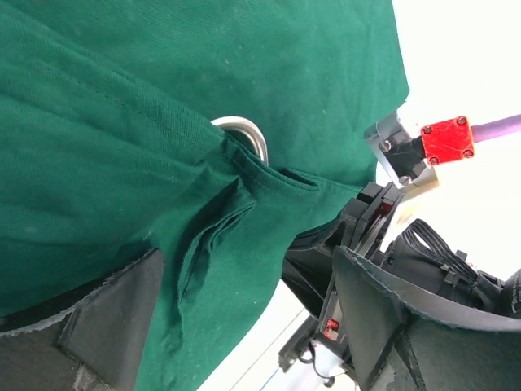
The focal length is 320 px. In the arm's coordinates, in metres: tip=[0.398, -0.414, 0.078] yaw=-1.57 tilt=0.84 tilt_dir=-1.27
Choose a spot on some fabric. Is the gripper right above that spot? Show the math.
Fabric: pixel (118, 169)
Where the gripper would land: (221, 232)
Gap right in the image ~ -0.039 m
Gap up in the image ~ 0.053 m
Image right, in the arm's axes = (cos(yaw), sin(yaw)) = (cos(-1.57), sin(-1.57)) = (0.001, -1.000)
Image up, in the arm's axes = (-sin(yaw), cos(yaw)) = (1.000, 0.001)
Move = gap right * image right + gap up * image up = -0.039 * (0.001, -1.000) + 0.053 * (1.000, 0.001) = (0.053, 0.039) m
Target = tip + move = (0.398, -0.414) + (0.053, 0.039) = (0.451, -0.375) m
Length of the move = sqrt(0.053**2 + 0.039**2) = 0.066 m
Lined up (within 0.02 m)? 0.066 >= 0.02, so no
